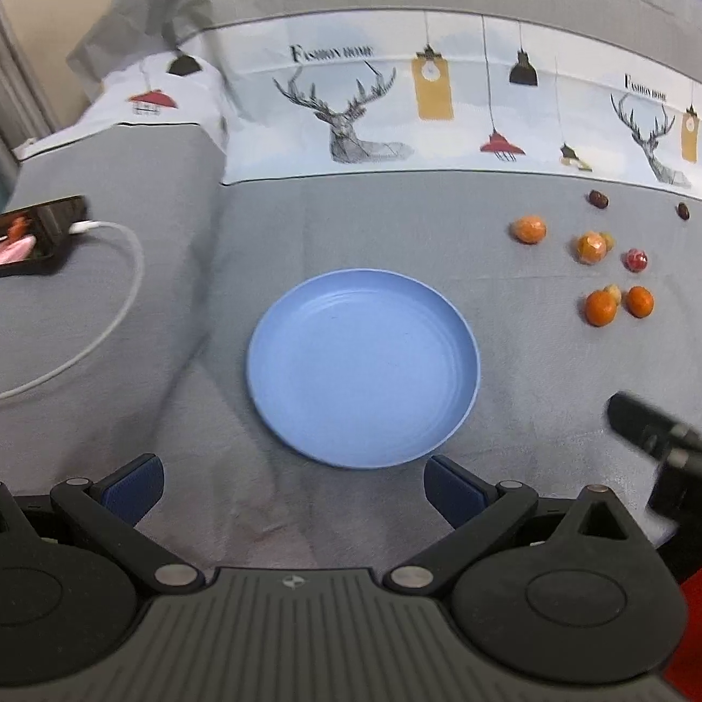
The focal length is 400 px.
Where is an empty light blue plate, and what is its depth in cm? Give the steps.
Pixel: (363, 368)
Opposite edges: (245, 369), (480, 369)
Apparent span = 480 - 245 = 235 px
Physical span ~ 20.0 cm
Distance = focal length * physical span / apparent span = 400 * 20.0 / 235 = 34.0 cm
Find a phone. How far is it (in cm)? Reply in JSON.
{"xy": [17, 241], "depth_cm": 26.0}
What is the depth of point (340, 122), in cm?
54.8
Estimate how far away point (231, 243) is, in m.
0.464
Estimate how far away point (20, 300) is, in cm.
24.3
